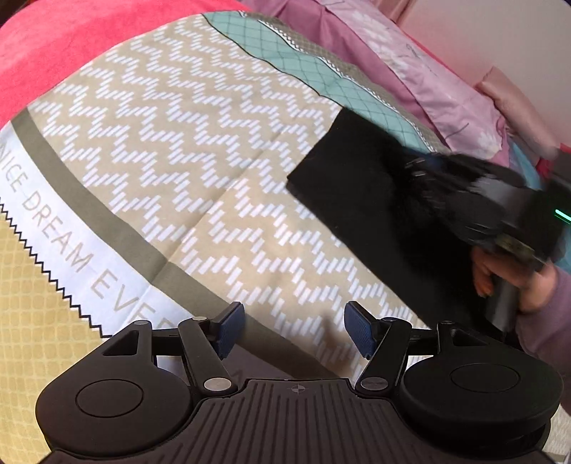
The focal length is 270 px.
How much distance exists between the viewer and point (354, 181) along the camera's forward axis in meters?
0.29

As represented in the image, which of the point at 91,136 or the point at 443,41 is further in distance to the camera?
the point at 443,41

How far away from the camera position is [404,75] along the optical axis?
671mm

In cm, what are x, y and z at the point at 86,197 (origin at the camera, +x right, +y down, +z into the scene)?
(-17.1, -3.6, 16.6)

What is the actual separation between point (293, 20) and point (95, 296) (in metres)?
0.94

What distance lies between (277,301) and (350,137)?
21.6 cm

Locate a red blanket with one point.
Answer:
(71, 43)

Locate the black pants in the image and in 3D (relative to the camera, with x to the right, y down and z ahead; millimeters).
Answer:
(350, 186), at (61, -61, 285)

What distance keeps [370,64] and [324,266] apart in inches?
29.83

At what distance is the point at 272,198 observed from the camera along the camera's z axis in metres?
0.25

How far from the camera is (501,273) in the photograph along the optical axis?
200 millimetres

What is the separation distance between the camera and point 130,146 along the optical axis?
0.652ft

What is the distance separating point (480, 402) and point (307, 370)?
163 mm

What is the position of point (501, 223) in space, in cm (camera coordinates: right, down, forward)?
(17.0, -1.4, 17.1)

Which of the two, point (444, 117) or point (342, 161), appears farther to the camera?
point (444, 117)

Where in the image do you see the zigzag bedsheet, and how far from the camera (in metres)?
(178, 143), 0.226 metres

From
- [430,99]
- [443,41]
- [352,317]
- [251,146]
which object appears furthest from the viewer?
[443,41]

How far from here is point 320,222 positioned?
255 mm

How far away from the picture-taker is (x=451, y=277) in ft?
0.96

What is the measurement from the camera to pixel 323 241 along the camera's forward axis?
0.25m
